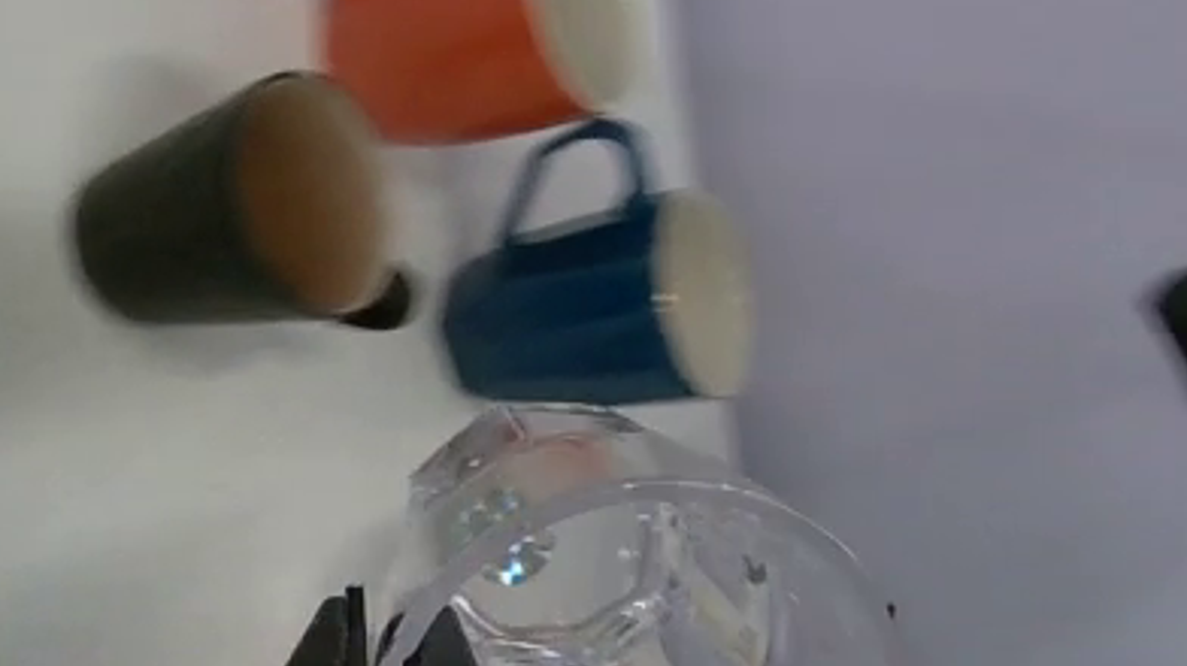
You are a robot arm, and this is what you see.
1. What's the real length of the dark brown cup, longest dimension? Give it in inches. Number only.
3.6
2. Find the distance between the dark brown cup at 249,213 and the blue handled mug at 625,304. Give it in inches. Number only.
7.3
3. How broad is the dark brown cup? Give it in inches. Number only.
2.4
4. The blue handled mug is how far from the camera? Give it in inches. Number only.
17.6
